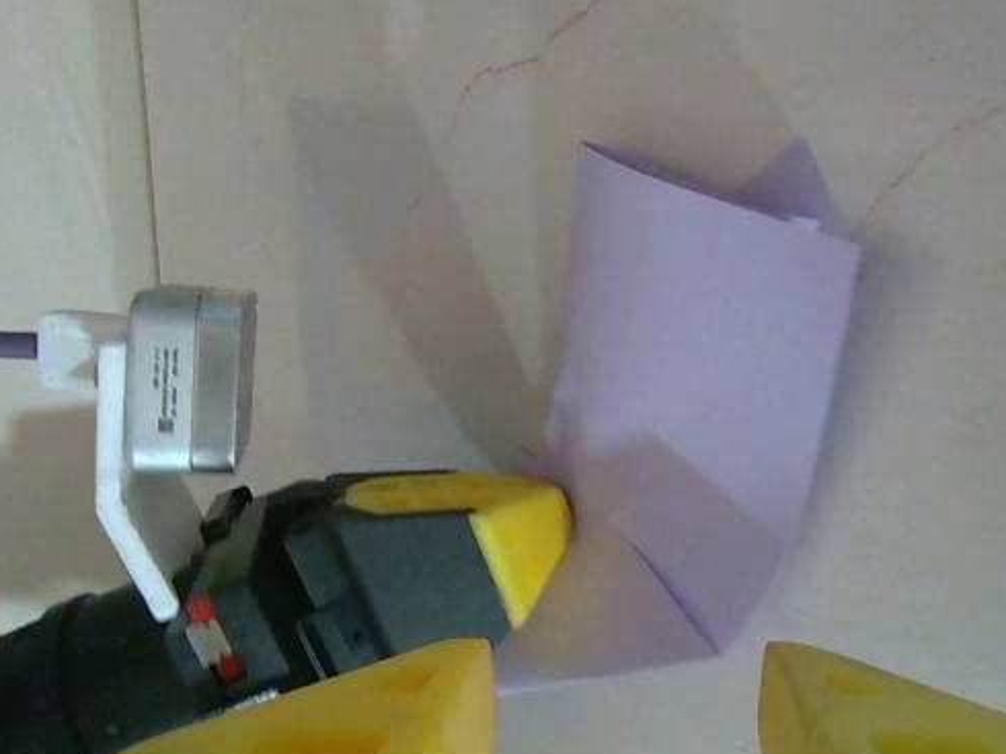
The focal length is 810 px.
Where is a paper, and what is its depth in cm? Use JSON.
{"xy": [709, 303], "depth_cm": 19.8}
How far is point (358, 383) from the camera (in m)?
0.351
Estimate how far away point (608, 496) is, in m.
0.234
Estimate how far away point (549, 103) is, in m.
0.236
